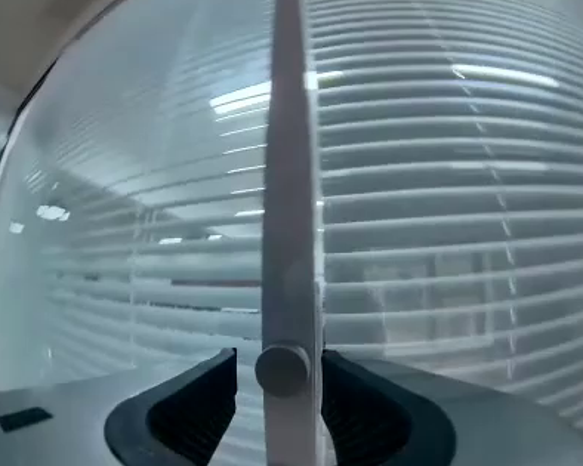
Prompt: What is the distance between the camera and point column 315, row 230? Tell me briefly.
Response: Roughly 14.1 cm from the viewpoint.

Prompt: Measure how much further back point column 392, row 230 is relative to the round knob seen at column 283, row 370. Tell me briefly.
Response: Roughly 3.3 cm.

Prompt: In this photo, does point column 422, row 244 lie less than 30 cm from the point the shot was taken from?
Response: yep

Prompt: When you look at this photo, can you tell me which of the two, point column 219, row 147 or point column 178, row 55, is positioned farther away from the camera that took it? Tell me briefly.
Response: Point column 178, row 55, by depth.

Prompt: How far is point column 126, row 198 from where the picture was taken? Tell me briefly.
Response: Looks like 20.6 cm.

